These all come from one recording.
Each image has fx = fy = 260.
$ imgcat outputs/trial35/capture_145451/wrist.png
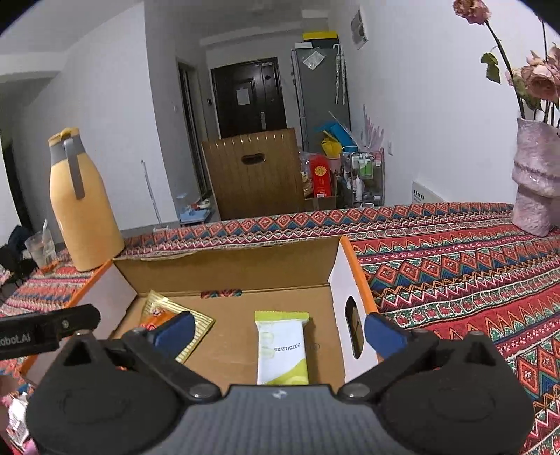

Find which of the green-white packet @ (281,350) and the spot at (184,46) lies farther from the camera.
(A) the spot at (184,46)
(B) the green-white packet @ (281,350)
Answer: (A) the spot at (184,46)
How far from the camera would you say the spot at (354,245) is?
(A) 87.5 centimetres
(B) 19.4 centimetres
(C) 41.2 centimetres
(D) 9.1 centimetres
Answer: (C) 41.2 centimetres
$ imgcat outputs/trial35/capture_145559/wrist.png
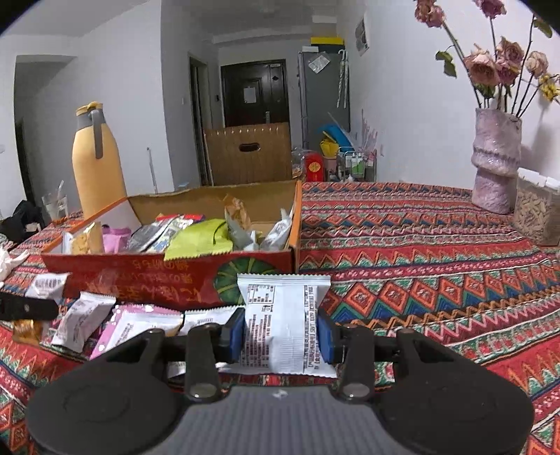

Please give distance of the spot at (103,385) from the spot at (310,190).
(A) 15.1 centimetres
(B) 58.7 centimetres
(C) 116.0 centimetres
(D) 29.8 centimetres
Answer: (B) 58.7 centimetres
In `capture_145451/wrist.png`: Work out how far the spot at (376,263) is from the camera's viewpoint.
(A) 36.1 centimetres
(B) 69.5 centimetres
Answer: (A) 36.1 centimetres
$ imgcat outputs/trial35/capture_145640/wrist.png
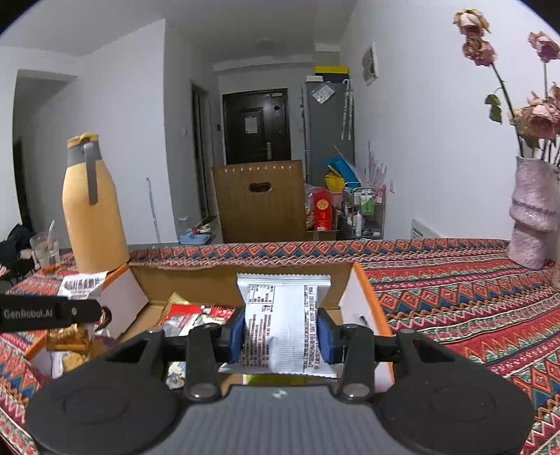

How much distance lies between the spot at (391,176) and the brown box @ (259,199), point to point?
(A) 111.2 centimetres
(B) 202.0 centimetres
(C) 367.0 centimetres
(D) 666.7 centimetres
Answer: (A) 111.2 centimetres
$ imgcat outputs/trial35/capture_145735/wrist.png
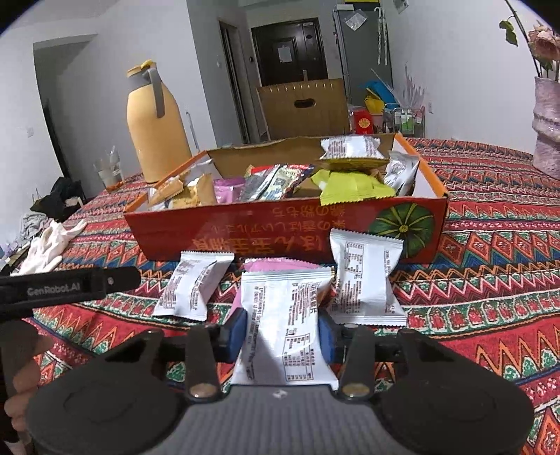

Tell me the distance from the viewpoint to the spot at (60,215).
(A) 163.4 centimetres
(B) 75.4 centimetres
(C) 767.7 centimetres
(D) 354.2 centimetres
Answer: (A) 163.4 centimetres
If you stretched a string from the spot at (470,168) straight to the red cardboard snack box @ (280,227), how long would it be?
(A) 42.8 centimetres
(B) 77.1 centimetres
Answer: (A) 42.8 centimetres
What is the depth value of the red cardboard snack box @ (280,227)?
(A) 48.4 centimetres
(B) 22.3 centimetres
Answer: (B) 22.3 centimetres
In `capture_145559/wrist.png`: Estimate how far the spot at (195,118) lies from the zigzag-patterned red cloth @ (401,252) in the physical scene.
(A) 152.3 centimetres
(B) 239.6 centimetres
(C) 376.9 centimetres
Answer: (C) 376.9 centimetres
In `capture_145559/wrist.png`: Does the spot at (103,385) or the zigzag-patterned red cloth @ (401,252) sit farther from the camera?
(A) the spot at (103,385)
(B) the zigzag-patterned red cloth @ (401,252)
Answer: (B) the zigzag-patterned red cloth @ (401,252)
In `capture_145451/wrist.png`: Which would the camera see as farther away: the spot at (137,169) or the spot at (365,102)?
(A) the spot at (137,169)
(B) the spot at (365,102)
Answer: (A) the spot at (137,169)
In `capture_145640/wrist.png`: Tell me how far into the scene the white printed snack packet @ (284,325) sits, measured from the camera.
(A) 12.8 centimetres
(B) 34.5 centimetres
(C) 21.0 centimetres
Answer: (A) 12.8 centimetres
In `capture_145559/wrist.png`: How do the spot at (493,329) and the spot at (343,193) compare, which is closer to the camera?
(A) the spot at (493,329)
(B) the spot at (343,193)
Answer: (A) the spot at (493,329)
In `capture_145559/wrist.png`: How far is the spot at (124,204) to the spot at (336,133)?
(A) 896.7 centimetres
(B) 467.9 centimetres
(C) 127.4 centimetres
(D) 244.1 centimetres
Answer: (D) 244.1 centimetres
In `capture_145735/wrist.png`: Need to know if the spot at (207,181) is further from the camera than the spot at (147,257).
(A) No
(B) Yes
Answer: (A) No
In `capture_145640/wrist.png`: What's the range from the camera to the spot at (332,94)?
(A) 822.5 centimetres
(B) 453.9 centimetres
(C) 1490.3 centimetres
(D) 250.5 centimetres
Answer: (D) 250.5 centimetres
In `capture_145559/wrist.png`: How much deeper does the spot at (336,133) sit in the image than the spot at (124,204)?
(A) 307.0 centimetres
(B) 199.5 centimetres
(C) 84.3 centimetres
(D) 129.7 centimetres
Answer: (B) 199.5 centimetres
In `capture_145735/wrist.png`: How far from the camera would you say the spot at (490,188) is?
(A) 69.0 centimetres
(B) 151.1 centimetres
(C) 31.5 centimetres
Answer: (C) 31.5 centimetres
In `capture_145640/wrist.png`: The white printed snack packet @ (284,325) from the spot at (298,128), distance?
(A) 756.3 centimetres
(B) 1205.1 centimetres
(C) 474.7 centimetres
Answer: (C) 474.7 centimetres
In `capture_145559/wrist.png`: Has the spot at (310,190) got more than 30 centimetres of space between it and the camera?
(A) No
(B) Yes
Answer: (B) Yes
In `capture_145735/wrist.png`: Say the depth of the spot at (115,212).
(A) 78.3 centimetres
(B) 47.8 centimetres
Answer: (B) 47.8 centimetres
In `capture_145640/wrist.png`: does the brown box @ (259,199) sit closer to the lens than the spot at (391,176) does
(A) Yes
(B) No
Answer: (A) Yes
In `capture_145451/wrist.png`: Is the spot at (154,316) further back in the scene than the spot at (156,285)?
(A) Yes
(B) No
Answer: (B) No
